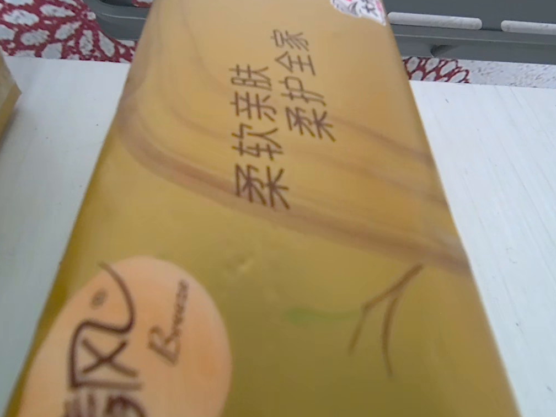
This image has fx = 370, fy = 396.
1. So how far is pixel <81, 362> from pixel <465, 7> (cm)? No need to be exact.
32 cm
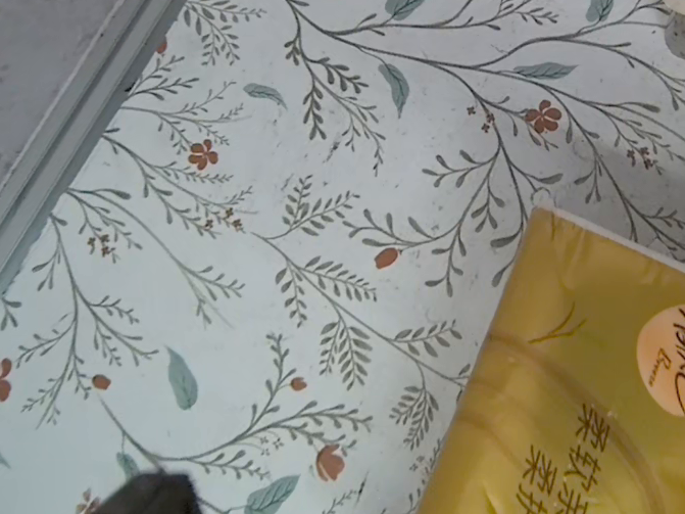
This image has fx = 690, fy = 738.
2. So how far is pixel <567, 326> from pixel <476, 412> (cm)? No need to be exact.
4 cm
